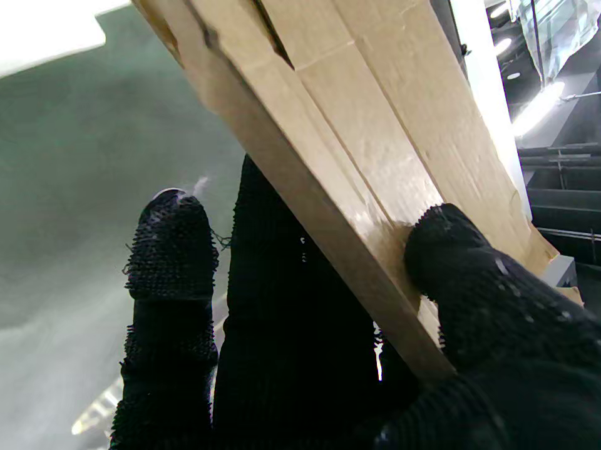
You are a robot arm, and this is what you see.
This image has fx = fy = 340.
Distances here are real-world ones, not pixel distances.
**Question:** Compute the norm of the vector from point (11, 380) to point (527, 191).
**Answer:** 3.22 meters

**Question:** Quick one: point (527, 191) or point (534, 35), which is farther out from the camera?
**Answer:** point (527, 191)

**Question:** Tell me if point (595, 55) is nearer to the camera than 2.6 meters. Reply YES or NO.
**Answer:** NO

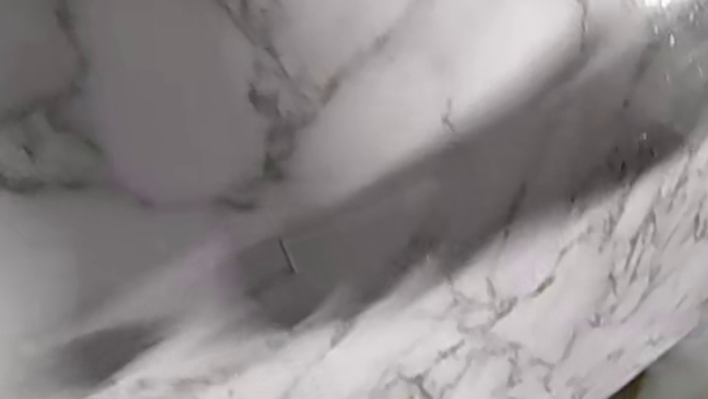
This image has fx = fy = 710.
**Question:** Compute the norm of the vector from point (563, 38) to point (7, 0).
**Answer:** 0.13 meters

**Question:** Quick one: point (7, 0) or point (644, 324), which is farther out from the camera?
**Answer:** point (644, 324)

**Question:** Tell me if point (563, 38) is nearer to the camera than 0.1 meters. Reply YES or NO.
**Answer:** NO

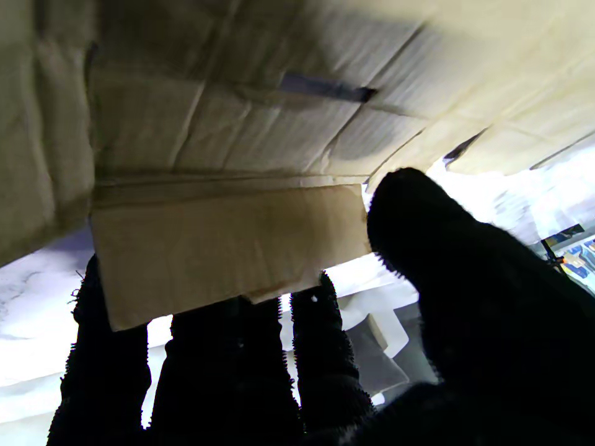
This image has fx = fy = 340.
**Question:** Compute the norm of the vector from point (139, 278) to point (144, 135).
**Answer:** 0.04 meters

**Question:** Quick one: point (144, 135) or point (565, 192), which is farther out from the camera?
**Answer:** point (565, 192)

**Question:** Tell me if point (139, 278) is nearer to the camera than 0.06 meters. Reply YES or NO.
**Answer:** NO

